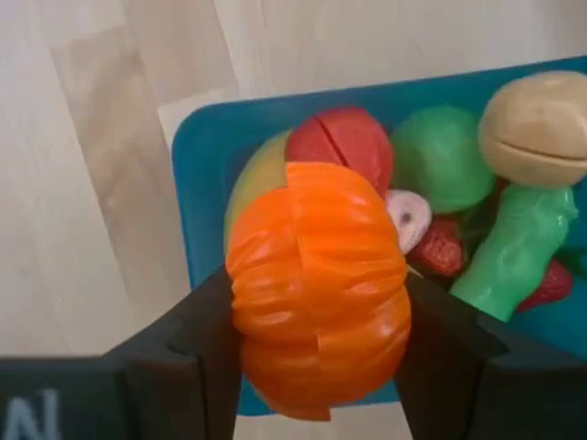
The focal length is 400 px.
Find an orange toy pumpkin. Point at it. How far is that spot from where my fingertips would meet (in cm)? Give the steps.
Where the fingertips would meet: at (305, 285), depth ≈ 10.9 cm
Orange toy pumpkin: at (314, 258), depth ≈ 8.1 cm
Forward = object depth − fingertip depth = 8.1 − 10.9 = -2.8 cm
Right of the fingertips ≈ -0.1 cm
Down from the fingertips ≈ -1.0 cm
Straight-line distance = √(forward² + right² + down²) = √((-2.8)² + (-0.1)² + (-1.0)²) = 3.0 cm
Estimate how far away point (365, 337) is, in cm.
7.9
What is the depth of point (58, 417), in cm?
3.6
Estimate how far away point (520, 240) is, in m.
0.169
